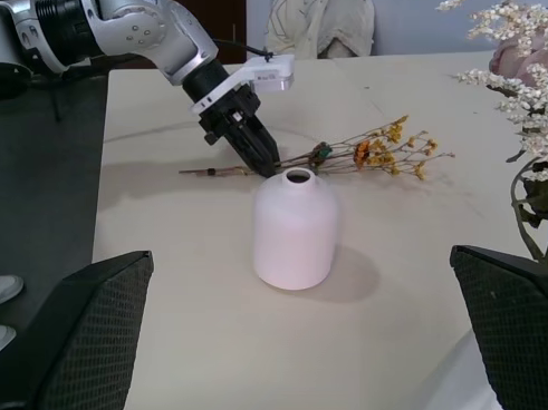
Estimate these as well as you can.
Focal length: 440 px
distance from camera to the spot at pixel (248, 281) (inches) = 15.4
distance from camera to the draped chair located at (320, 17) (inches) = 46.2
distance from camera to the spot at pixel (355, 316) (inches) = 14.5
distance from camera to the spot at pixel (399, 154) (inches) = 22.6
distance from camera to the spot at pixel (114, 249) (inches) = 16.2
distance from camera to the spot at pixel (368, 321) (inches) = 14.4
